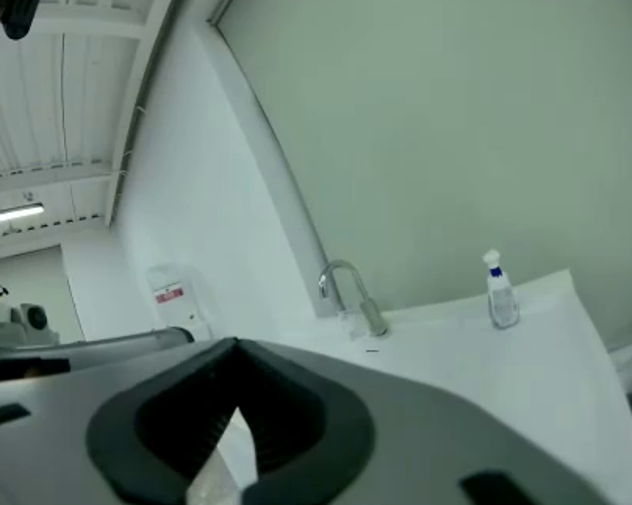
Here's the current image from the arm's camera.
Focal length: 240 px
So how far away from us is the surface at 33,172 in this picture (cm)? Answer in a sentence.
Looking through the camera, the surface at 33,172 is about 128.4cm away.

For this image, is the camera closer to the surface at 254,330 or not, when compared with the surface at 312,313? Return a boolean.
false

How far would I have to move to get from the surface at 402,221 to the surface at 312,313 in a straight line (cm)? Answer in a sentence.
Measured point to point, the surface at 402,221 and the surface at 312,313 are 46.7cm apart.

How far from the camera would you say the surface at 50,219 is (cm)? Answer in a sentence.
Looking through the camera, the surface at 50,219 is about 224.8cm away.

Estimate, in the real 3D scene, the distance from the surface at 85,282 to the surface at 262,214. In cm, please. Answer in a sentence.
The Euclidean distance from the surface at 85,282 to the surface at 262,214 measures 402.2cm.

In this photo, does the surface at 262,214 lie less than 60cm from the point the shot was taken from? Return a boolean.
false

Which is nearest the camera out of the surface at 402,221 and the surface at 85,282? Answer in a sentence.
Between the surface at 402,221 and the surface at 85,282, the one closer to the camera is the surface at 402,221.

